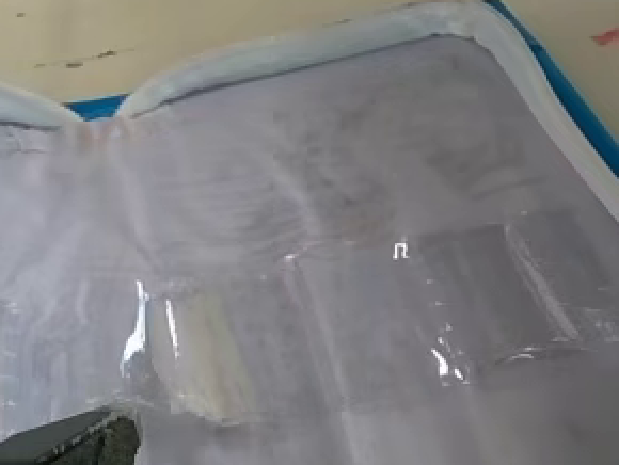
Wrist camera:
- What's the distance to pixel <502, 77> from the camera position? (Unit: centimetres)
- 15.7 centimeters
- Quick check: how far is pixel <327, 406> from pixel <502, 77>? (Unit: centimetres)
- 7.8 centimeters
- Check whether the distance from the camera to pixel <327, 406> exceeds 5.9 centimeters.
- yep
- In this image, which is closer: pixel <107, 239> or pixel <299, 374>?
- pixel <299, 374>
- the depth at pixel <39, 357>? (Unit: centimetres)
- 11.5 centimeters
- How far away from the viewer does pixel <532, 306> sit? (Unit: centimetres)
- 11.4 centimeters
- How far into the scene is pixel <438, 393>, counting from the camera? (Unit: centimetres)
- 10.7 centimeters
